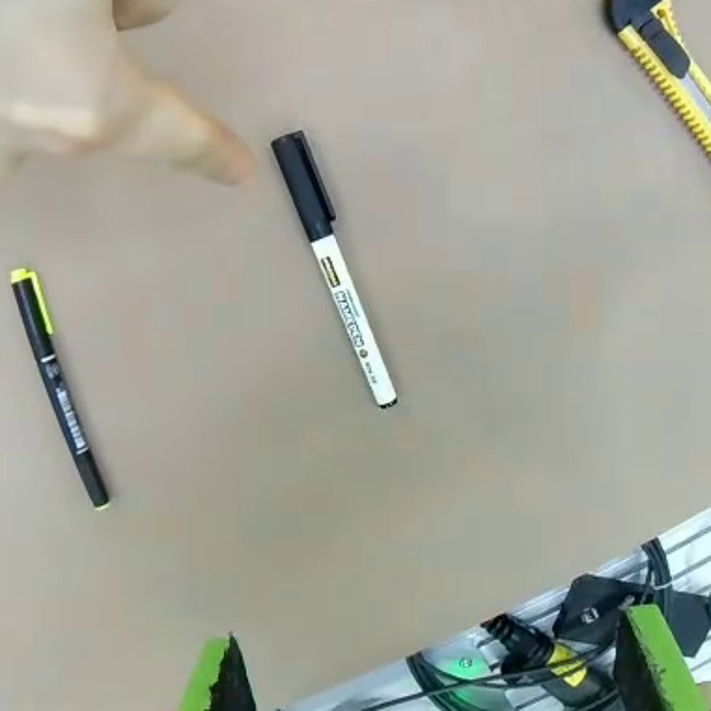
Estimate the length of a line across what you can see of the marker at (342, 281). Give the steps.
Actual span ≈ 13.8 cm
Endpoints: (285, 134), (391, 406)
Apparent span = √((391 - 285)² + (406 - 134)²) = 292 px
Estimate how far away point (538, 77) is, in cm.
28.5
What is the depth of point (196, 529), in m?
0.355
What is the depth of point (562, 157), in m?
0.298
